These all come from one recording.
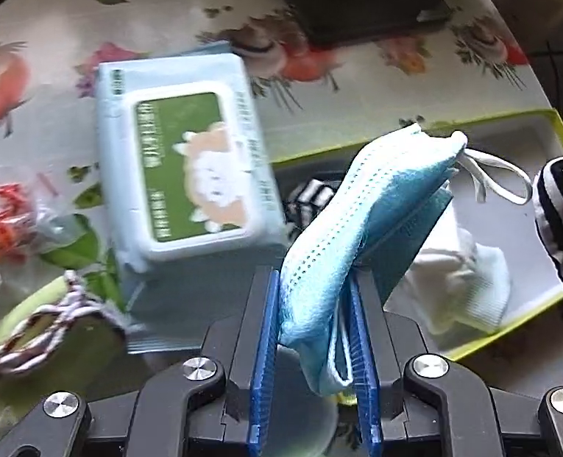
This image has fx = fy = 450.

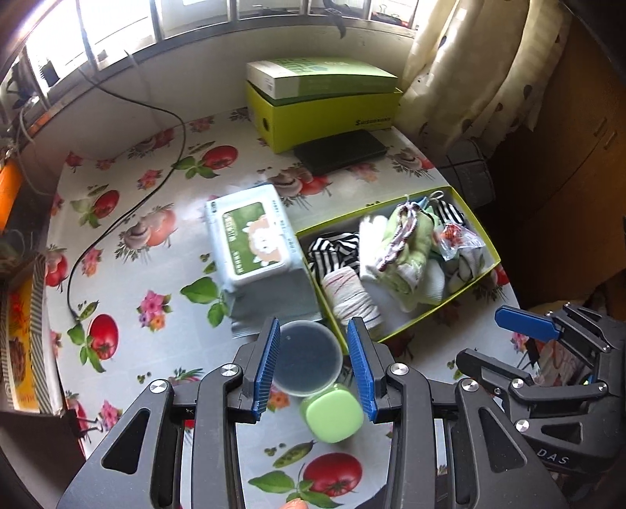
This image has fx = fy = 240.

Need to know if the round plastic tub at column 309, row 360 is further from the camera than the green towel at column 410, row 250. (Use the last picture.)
nope
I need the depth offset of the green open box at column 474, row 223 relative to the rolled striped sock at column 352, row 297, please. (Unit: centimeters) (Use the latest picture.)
7.9
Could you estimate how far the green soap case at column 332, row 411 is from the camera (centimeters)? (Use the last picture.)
18.1
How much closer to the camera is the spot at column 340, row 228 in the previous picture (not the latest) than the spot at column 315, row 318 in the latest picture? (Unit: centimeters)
12.9
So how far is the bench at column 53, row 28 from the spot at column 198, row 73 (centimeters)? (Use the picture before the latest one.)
15.5
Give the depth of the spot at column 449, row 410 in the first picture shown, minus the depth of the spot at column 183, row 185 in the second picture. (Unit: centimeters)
-27.8
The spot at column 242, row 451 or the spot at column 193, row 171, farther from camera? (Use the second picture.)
spot at column 193, row 171
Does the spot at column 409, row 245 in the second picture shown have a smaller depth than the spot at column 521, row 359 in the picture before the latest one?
yep
